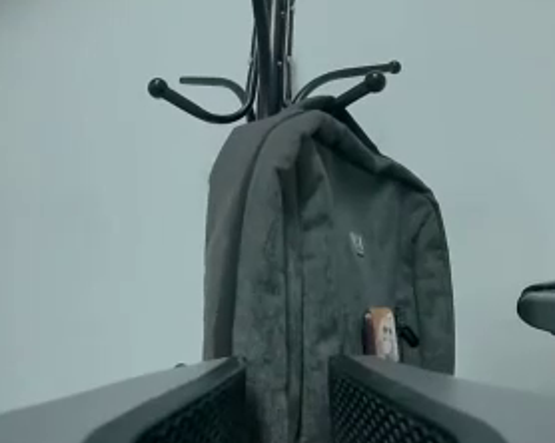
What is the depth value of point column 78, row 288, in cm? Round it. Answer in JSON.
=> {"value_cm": 60}
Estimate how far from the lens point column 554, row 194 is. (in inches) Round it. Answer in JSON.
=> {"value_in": 19}
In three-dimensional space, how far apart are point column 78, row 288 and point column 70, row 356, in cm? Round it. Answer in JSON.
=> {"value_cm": 15}
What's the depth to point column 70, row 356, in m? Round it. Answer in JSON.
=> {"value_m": 0.57}
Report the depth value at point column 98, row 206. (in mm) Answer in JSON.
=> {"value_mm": 625}
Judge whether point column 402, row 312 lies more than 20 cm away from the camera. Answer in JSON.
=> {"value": true}
